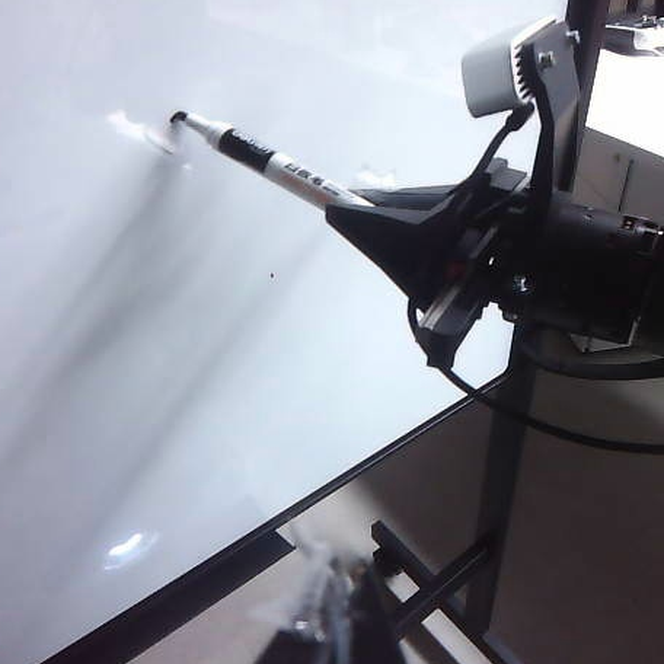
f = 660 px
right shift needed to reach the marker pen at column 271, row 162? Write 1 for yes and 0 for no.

0

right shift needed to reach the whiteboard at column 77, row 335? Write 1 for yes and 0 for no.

0

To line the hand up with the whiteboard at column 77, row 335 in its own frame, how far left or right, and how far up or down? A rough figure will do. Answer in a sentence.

To center the whiteboard at column 77, row 335 on the tool axis, the gripper moves 18 centimeters to the left and 11 centimeters down.

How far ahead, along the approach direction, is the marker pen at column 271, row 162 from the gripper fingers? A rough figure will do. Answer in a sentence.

Along the gripper's pointing direction, the marker pen at column 271, row 162 lies ahead of the fingertips by 26 centimeters.

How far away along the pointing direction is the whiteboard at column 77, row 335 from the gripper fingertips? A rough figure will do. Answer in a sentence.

The approach depth from the fingertips to the whiteboard at column 77, row 335 is about 25 centimeters.

